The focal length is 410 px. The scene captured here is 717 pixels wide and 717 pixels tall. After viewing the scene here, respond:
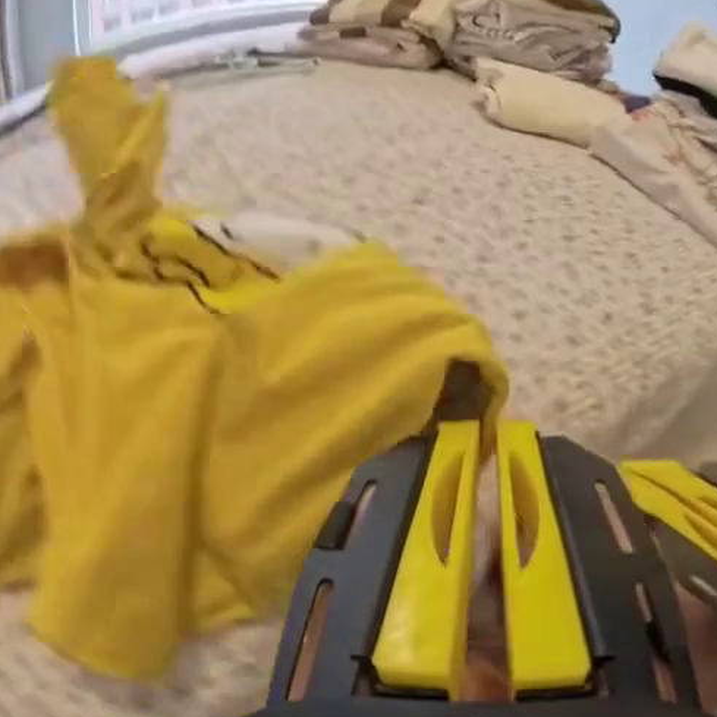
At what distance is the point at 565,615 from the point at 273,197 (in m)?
0.504

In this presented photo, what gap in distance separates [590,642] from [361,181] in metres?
0.532

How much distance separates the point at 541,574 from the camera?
6.5cm

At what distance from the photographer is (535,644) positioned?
0.053 metres

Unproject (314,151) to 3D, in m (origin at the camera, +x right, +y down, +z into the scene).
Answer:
(-0.078, -0.296, 0.580)

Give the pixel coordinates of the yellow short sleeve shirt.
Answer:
[125,393]

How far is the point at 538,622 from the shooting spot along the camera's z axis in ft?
0.184

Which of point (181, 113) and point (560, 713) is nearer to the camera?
point (560, 713)

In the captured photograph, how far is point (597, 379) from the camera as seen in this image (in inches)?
12.09

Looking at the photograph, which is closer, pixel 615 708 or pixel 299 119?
pixel 615 708

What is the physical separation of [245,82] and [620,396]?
1075 mm

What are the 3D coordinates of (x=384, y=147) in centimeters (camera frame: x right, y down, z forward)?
(2.2, -31.5, 59.2)

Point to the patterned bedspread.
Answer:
(552, 247)

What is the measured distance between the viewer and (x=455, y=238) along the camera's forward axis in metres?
0.422

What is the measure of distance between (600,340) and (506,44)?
0.936 metres

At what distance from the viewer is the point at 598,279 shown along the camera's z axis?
1.252ft

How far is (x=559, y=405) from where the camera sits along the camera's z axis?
292mm

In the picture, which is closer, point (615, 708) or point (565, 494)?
point (615, 708)

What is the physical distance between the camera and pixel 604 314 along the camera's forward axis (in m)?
0.346
